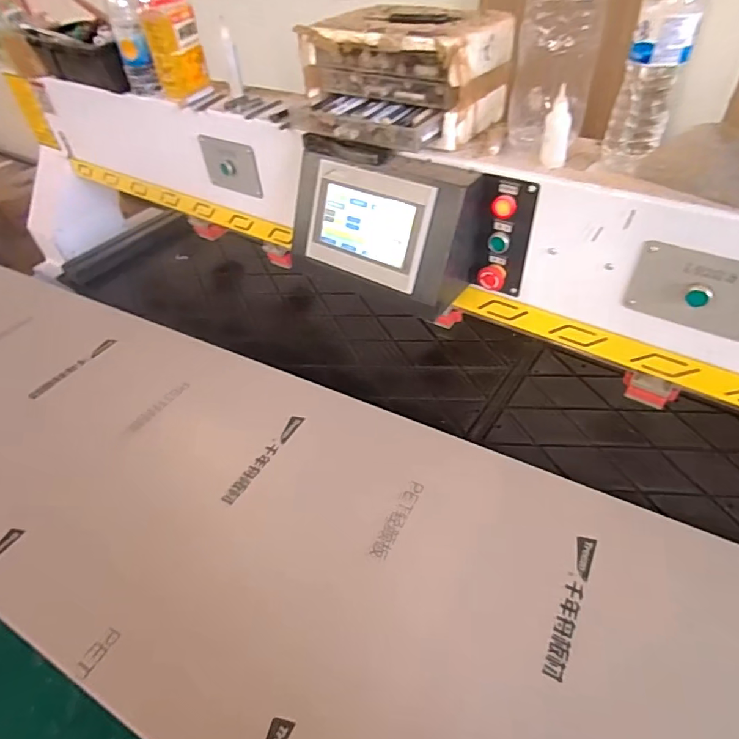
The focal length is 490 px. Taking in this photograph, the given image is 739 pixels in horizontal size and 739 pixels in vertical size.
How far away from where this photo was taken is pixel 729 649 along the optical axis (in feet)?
2.080

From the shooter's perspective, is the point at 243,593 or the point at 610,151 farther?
the point at 243,593

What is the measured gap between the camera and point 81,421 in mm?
927

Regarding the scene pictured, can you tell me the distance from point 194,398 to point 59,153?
3.097 feet

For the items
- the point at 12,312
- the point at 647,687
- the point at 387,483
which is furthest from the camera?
the point at 12,312

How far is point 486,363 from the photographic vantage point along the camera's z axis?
3.509 feet

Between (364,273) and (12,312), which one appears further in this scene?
(12,312)

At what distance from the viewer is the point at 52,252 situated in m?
1.468

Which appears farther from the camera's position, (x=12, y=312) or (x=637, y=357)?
(x=12, y=312)

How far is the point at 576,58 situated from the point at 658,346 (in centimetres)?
38.4

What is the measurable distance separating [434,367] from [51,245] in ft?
4.003

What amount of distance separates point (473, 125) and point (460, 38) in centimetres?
11.8

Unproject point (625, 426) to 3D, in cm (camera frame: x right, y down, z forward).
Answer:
(48.4, 10.9, 92.1)

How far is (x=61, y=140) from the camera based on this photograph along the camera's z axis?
1.326m

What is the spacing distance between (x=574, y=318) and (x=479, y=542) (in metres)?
0.368

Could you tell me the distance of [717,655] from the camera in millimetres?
630

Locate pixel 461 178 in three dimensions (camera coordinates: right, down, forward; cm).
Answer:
(12.7, -26.1, 67.3)

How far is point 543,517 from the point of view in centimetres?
77.0

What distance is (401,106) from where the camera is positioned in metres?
0.708

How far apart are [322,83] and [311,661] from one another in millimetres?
857

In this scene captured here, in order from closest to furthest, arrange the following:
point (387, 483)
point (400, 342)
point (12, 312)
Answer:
point (387, 483) < point (400, 342) < point (12, 312)

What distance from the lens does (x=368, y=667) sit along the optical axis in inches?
26.22

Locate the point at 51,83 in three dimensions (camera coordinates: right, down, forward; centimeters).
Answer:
(-78.6, -70.7, 120.6)
